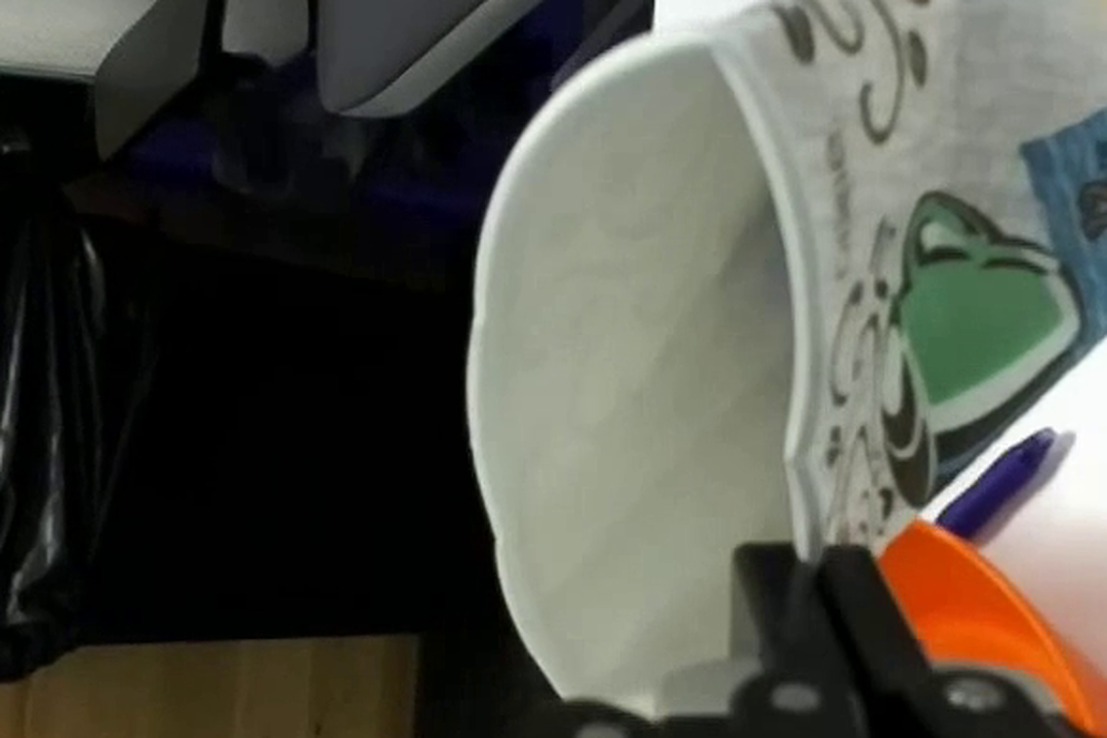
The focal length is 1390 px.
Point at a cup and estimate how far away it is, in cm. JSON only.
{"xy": [860, 191], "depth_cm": 15.6}
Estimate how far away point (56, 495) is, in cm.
143.2
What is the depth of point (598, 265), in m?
0.178
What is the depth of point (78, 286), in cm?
146.6
